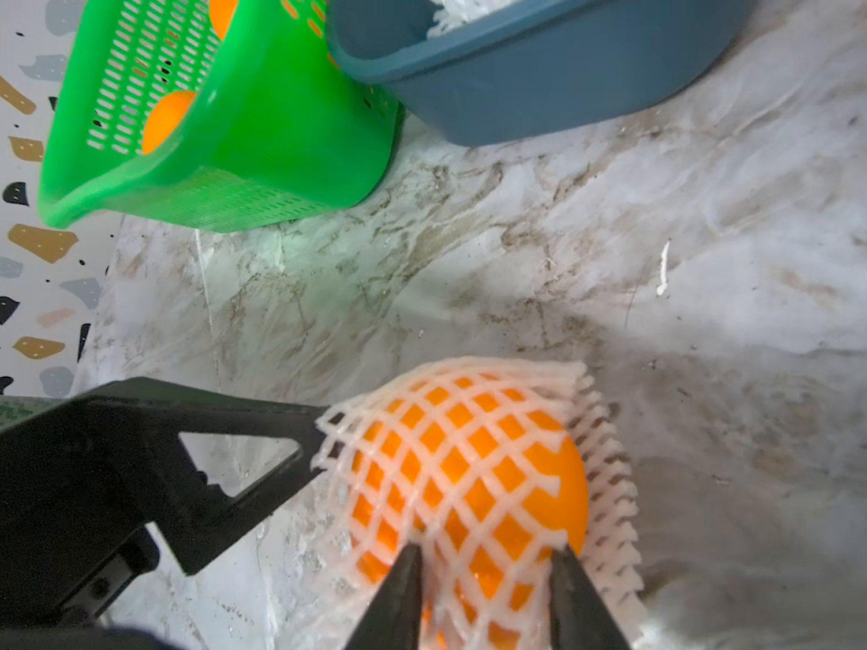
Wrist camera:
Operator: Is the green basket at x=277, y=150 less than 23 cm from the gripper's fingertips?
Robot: Yes
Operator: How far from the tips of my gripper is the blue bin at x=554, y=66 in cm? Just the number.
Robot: 14.3
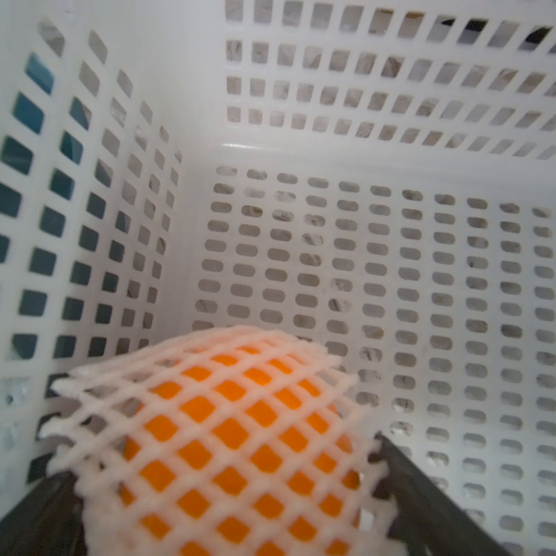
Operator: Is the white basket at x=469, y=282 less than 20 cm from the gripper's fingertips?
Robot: Yes
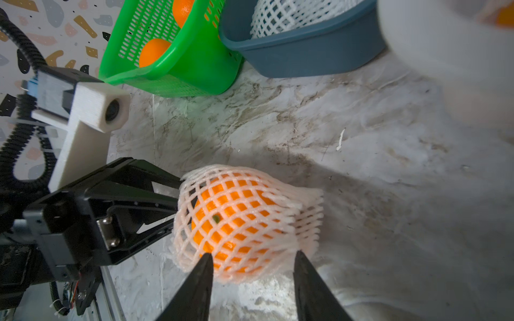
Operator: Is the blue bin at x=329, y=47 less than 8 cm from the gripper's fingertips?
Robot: No
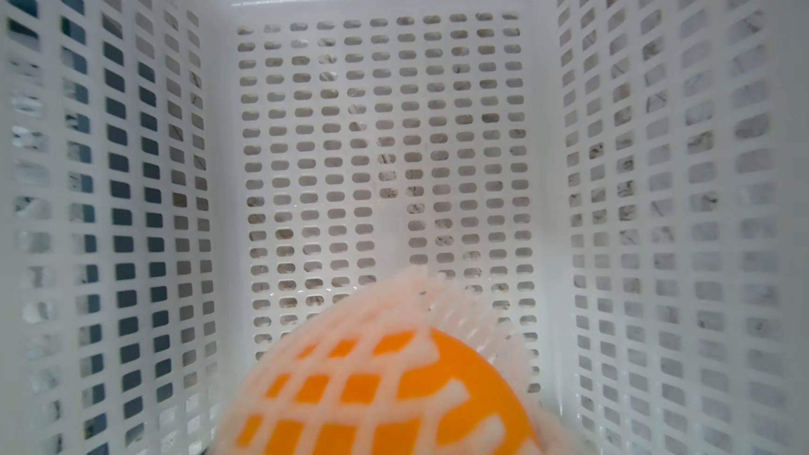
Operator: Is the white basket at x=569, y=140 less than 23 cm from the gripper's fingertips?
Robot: Yes
